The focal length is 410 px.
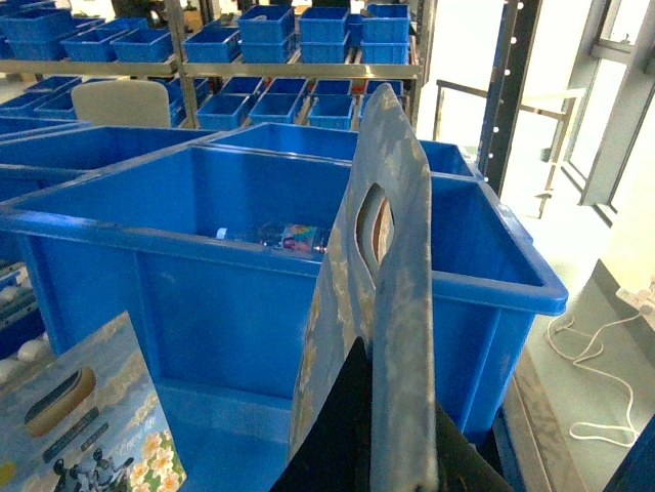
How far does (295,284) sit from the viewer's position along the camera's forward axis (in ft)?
1.037

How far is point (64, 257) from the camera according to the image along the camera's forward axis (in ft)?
1.143

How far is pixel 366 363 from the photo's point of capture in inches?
3.19

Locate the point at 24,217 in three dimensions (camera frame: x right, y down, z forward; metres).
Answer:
(-0.254, -0.030, 0.334)

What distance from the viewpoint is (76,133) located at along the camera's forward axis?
89.1 centimetres

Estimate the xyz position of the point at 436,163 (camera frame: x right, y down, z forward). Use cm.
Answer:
(21.8, -19.3, 87.5)

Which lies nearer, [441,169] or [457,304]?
[457,304]

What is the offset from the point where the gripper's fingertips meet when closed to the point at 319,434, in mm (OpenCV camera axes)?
(-11, 6, -34)

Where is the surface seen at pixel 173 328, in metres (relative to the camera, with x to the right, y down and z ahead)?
(-0.141, 0.065, 0.360)

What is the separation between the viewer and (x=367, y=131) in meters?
0.133

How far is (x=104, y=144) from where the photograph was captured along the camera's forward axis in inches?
37.49

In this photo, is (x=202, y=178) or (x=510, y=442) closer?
(x=510, y=442)

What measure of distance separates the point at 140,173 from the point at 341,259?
1.536 feet

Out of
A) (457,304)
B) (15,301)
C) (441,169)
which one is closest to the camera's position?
(457,304)

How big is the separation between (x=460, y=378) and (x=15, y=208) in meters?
0.405

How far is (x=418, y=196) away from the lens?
0.258ft

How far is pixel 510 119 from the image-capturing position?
68.1 centimetres

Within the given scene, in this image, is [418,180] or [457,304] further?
[457,304]

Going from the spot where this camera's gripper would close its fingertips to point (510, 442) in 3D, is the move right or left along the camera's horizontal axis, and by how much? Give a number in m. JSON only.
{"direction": "right", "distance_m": 0.142}

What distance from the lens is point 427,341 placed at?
70mm

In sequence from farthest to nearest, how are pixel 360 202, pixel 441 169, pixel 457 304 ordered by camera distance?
1. pixel 441 169
2. pixel 457 304
3. pixel 360 202

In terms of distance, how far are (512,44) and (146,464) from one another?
70.6 cm

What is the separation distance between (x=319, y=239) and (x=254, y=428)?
0.971ft

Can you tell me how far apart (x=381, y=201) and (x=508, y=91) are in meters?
0.652

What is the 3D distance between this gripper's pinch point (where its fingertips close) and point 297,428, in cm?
6.9

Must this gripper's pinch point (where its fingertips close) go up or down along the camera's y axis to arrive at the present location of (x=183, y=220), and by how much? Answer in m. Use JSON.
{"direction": "up", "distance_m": 0.074}
